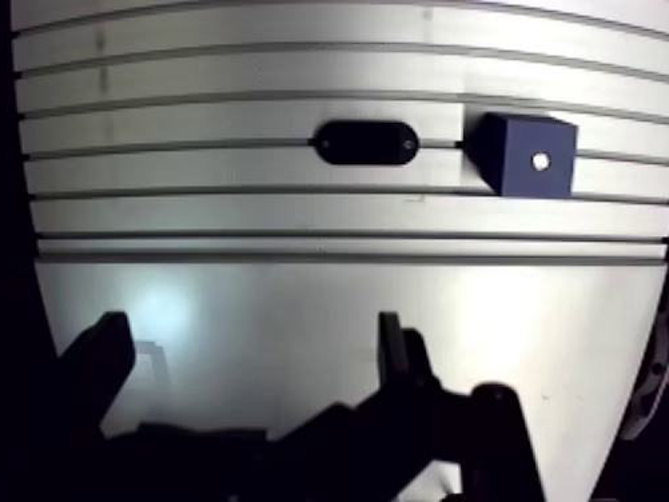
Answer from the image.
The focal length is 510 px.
The z-distance from the camera to pixel 262,172 is 53.3 cm.
Pixel 473,259 lies at roughly 56.2 cm from the camera.
The distance of pixel 480,257 from pixel 130,64 is about 44.0 cm.
Seen from the camera, pixel 526,80 lies at a depth of 49.0 cm.
